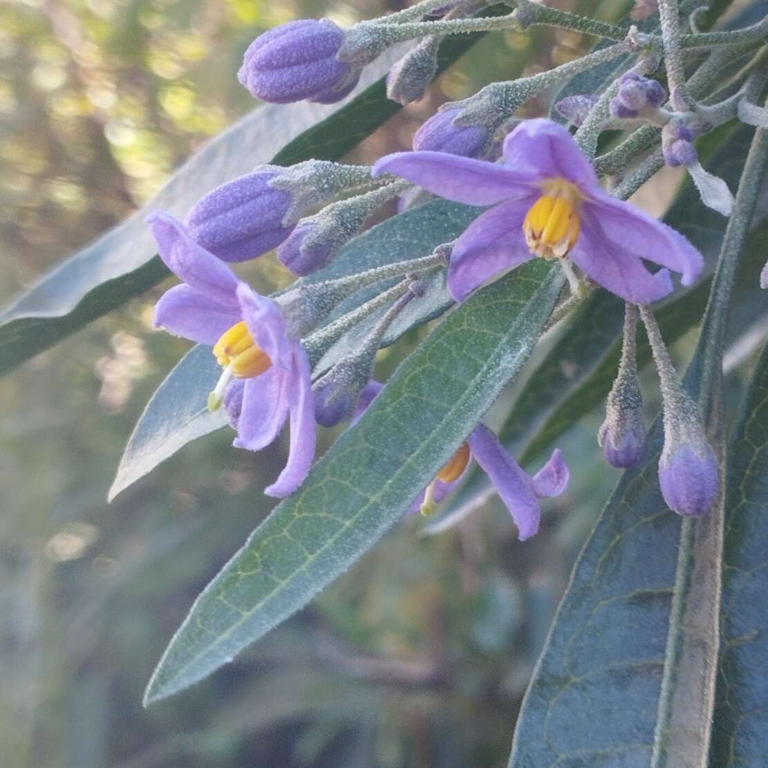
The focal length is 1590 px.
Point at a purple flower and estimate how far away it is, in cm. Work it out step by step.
Position in the image: (547, 216)
Opposite edges: (379, 160), (699, 270)
Span in the image = √((699 - 379)² + (270 - 160)²) = 338 px
True span ≈ 3.3 cm
Distance = focal length × true span / span in the image = 1590 × 3.3 / 338 = 15.5 cm
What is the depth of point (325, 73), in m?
0.182
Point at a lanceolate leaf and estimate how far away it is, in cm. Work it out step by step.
Position in the image: (366, 474)
Opposite edges: (157, 699), (556, 270)
Span in the image = √((556 - 157)² + (699 - 270)²) = 586 px
True span ≈ 5.8 cm
Distance = focal length × true span / span in the image = 1590 × 5.8 / 586 = 15.7 cm
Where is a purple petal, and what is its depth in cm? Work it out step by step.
Position in the image: (457, 177)
Opposite edges: (375, 162), (537, 189)
Span in the image = √((537 - 375)² + (189 - 162)²) = 164 px
True span ≈ 1.6 cm
Distance = focal length × true span / span in the image = 1590 × 1.6 / 164 = 15.5 cm
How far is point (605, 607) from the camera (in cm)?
18.4
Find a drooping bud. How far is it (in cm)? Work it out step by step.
Position in the image: (625, 406)
Opposite edges: (620, 469), (630, 303)
Span in the image = √((630 - 620)² + (469 - 303)²) = 166 px
True span ≈ 1.9 cm
Distance = focal length × true span / span in the image = 1590 × 1.9 / 166 = 18.2 cm
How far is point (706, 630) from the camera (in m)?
0.177
